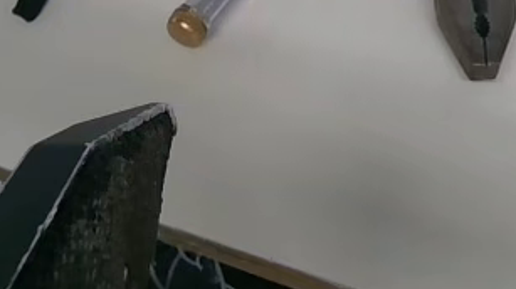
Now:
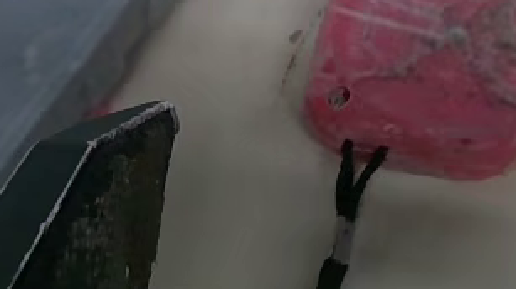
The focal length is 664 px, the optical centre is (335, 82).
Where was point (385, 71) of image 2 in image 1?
out of view
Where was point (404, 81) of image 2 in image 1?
out of view
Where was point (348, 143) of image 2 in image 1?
out of view
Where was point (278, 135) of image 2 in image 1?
out of view
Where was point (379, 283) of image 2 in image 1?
out of view
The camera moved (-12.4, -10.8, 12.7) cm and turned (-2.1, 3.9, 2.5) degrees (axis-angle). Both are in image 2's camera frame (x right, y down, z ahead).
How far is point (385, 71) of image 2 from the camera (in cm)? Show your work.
In image 1: out of view, so can't triangulate
Depth ≈ 14.4 cm
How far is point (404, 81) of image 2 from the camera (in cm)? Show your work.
In image 1: out of view, so can't triangulate
Depth ≈ 14.2 cm
